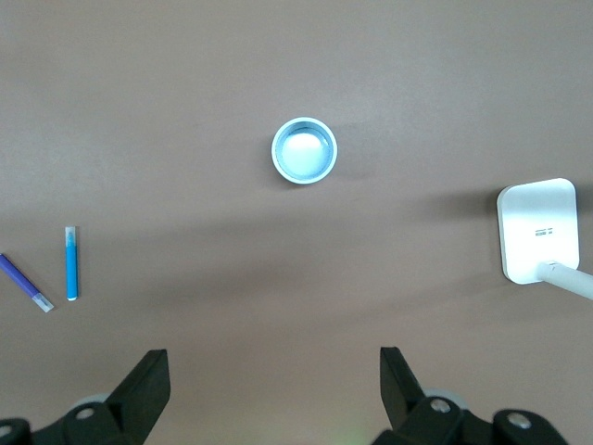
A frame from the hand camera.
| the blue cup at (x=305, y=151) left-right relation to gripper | right |
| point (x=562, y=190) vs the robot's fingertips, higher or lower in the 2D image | higher |
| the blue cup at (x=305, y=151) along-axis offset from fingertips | 423 mm |
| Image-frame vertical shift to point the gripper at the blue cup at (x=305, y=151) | up |
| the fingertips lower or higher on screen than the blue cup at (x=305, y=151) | lower |
